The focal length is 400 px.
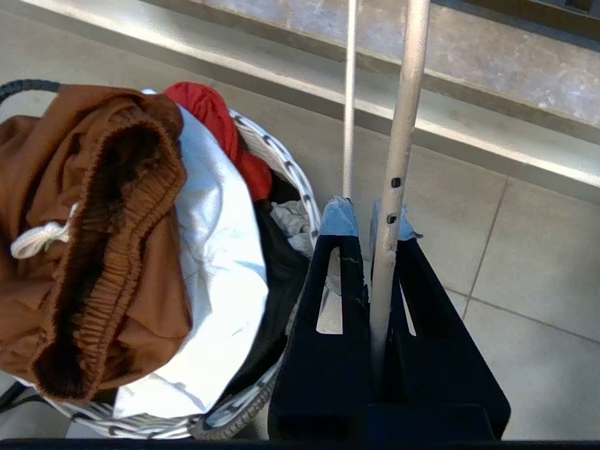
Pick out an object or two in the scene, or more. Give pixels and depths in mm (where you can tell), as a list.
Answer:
- basket (277,156): 425 mm
- hanger wire (393,156)

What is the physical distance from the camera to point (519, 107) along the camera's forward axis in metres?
0.469

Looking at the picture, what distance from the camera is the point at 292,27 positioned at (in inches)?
20.20

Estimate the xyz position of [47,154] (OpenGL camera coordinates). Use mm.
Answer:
(-196, 55, -329)

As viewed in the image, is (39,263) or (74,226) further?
(39,263)

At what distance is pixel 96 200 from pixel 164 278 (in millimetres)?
83

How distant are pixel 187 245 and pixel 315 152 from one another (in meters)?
0.438

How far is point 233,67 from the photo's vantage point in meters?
0.729

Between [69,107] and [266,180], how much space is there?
0.228 metres

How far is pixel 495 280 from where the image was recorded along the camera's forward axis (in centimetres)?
69.6

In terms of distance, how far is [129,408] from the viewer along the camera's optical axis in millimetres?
429

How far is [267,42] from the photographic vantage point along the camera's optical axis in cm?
58.1

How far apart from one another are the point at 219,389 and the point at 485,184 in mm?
570

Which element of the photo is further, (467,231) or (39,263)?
(467,231)

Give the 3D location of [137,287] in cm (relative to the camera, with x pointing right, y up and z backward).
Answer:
(-13.6, -5.2, -35.2)

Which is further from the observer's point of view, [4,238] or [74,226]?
[4,238]

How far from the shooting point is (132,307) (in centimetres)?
35.3

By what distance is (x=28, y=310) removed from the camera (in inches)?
13.93
